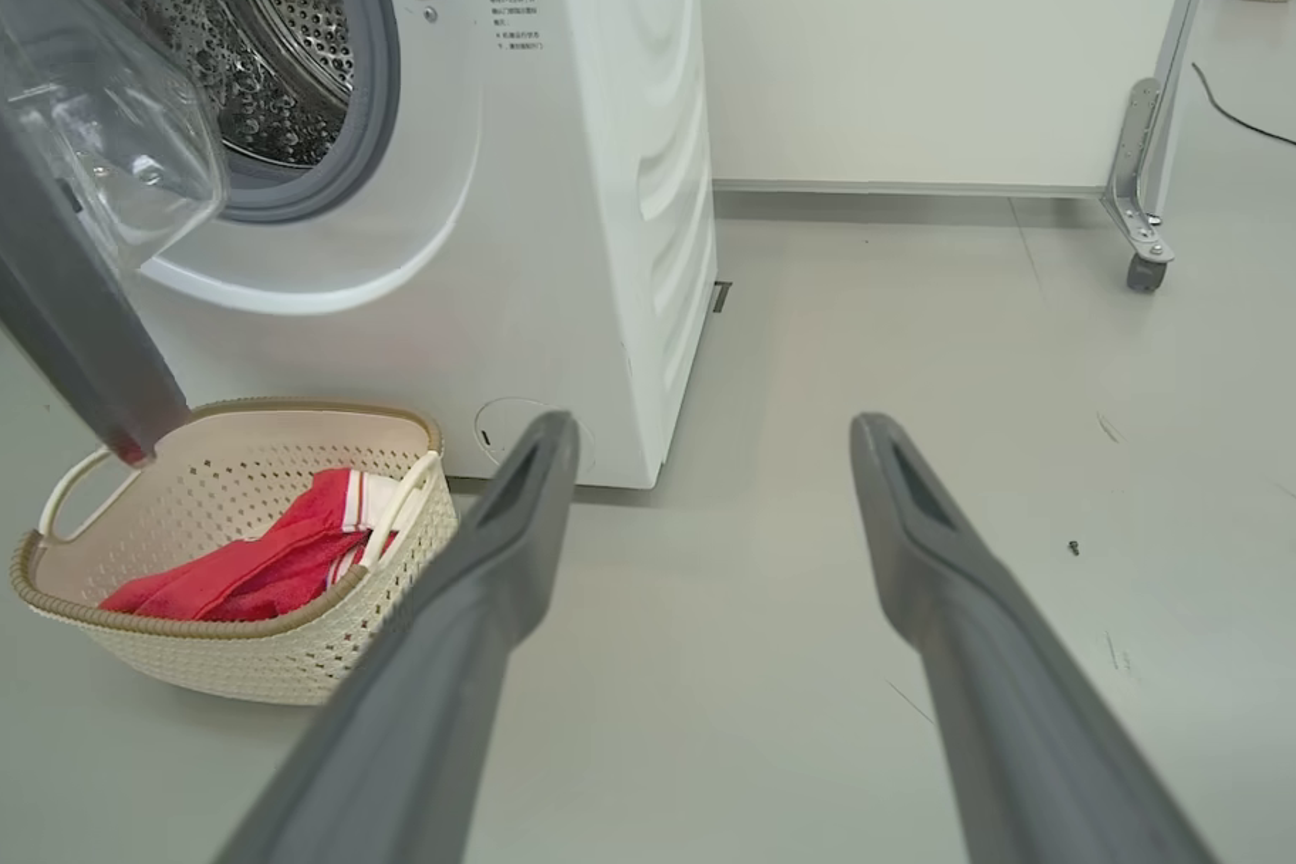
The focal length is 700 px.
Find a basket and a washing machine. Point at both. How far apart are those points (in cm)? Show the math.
Basket: pixel (240, 458), depth ≈ 64.0 cm
Washing machine: pixel (424, 13), depth ≈ 43.2 cm
Difference in the image plane ≈ 37.9 cm
Depth difference = 64.0 − 43.2 = 20.8 cm
Distance = √(difference in the image plane² + depth difference²) = √(37.9² + 20.8²) = 43.2 cm
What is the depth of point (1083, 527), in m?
0.618
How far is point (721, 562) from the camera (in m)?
0.628
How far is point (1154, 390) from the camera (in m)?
0.748
